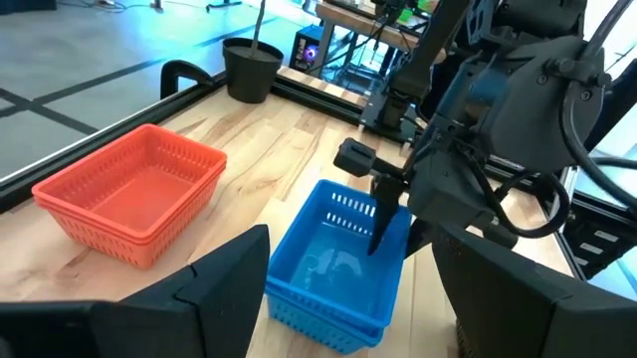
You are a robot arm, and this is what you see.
Which half of the picture (left or right) would you mask so that the orange basket at pixel [124, 199] stays visible? Return JSON.
Answer: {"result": "right"}
Would the orange basket at pixel [124, 199] be cut away before the middle if you cropped the photo bit by bit from its right side? Return JSON.
Answer: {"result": "no"}
